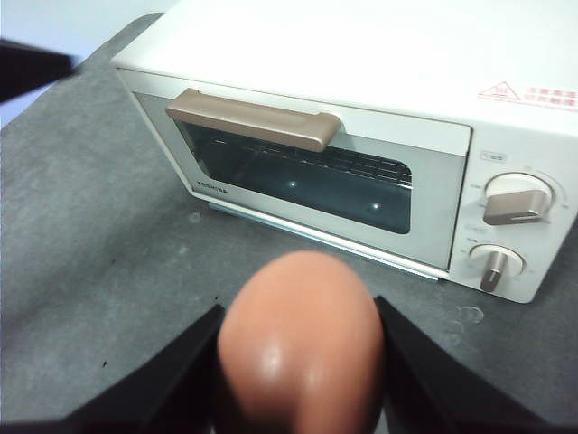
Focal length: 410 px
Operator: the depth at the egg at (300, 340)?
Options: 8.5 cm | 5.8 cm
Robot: 8.5 cm
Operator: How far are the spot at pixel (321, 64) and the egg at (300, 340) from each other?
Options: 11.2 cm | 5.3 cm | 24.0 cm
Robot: 24.0 cm
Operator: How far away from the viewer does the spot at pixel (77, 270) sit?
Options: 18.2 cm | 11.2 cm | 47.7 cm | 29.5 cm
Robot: 47.7 cm
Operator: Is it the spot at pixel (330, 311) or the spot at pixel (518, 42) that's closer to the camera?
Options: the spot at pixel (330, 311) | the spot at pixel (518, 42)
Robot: the spot at pixel (330, 311)
